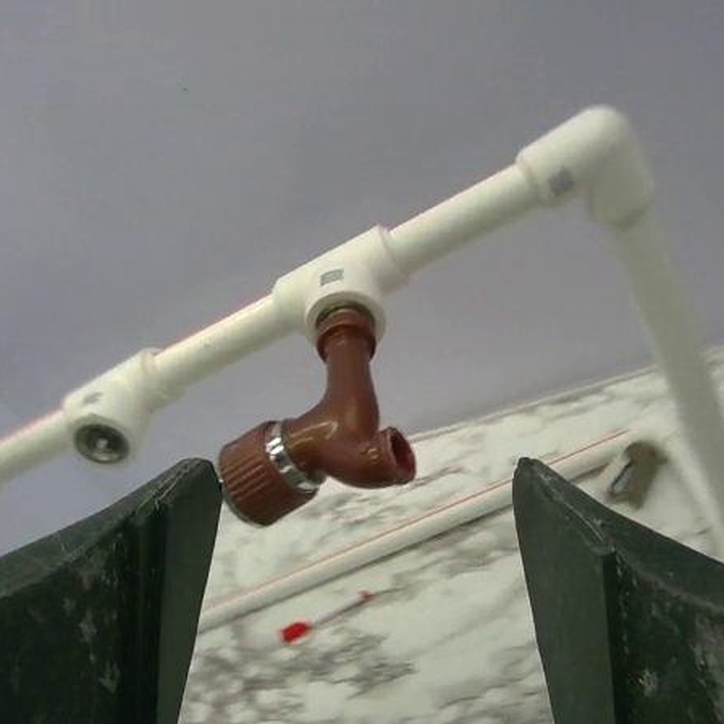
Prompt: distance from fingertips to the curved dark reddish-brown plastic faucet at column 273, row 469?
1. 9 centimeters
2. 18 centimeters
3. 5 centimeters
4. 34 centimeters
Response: 1

